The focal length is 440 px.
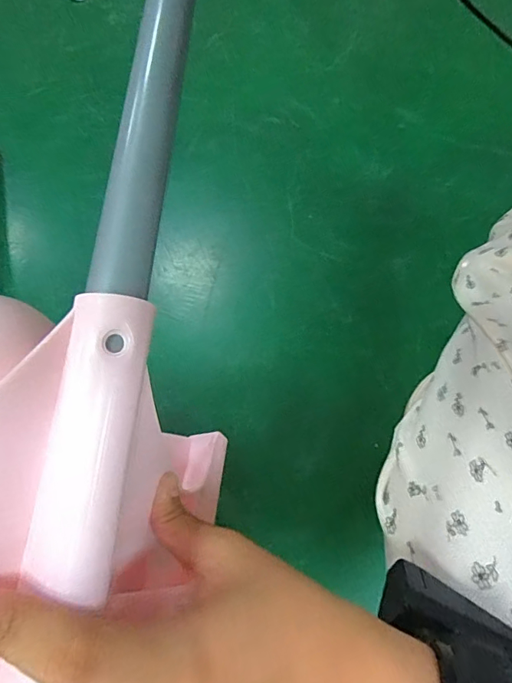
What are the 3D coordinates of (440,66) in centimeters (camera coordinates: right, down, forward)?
(42.7, -63.3, 89.2)

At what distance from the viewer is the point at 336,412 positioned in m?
0.64

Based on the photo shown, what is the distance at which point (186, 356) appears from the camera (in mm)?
658

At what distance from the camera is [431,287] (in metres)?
0.70

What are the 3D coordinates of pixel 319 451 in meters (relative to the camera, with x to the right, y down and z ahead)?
(0.089, 0.144, 0.626)

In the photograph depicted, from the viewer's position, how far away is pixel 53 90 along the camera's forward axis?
0.90m

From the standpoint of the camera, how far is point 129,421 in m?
0.17

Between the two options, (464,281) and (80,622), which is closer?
(80,622)

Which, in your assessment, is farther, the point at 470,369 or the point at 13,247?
the point at 13,247

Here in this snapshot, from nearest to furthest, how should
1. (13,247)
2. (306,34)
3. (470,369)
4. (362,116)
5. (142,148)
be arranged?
(142,148)
(470,369)
(13,247)
(362,116)
(306,34)

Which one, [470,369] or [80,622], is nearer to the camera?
[80,622]

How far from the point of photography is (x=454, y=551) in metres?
0.27

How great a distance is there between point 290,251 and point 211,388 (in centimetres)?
26.5

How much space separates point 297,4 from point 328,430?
991 millimetres

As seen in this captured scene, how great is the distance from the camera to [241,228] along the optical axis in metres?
0.75

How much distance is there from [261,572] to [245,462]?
1.358 feet

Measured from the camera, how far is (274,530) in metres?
0.59

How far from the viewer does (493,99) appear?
85.4cm

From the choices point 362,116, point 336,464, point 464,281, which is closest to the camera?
point 464,281

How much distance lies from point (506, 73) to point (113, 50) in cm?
89.2

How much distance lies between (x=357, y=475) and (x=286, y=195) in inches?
18.87

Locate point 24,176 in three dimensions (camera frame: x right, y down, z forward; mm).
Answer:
(-458, -331, 847)

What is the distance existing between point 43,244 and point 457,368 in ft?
2.29
